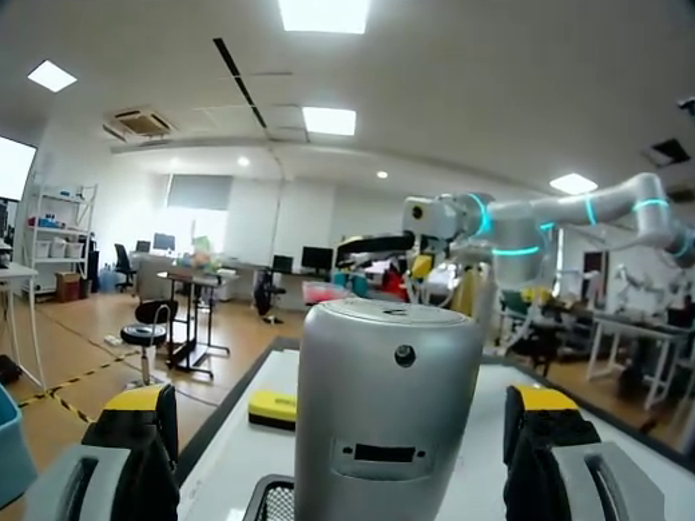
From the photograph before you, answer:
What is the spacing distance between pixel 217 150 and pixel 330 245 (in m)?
2.46

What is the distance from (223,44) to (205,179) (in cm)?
345.0

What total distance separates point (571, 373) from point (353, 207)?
4181mm

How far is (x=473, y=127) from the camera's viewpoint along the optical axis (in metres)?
2.66

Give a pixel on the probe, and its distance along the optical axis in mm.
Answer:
(388, 430), 52 mm

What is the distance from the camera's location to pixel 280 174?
4770mm

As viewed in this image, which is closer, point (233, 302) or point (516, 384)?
point (516, 384)

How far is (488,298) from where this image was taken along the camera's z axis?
2.15m

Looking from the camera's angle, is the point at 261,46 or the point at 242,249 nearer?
the point at 261,46

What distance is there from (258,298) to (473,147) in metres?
3.70

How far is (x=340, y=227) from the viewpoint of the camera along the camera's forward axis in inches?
189.06

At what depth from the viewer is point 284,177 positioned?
15.781 feet

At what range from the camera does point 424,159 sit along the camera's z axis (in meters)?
3.80

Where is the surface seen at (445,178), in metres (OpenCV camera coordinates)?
(1.542, -1.297, 4.138)

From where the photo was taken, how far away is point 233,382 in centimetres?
188.0

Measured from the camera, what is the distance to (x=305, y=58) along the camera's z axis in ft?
6.33

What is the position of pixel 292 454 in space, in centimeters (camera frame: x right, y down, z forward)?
(-5.9, 20.7, 24.6)
